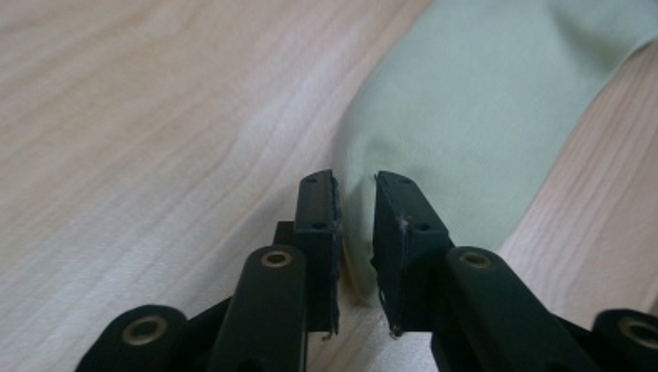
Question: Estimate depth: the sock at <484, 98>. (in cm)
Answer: 13.1 cm

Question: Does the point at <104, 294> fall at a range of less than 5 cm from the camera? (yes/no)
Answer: No

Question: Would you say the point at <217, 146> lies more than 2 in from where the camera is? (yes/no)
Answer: Yes

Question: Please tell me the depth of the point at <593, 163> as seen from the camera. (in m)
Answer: 0.140 m

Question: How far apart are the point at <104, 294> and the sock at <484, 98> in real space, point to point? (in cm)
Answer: 14.1 cm

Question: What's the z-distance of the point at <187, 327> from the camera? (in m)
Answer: 0.060 m

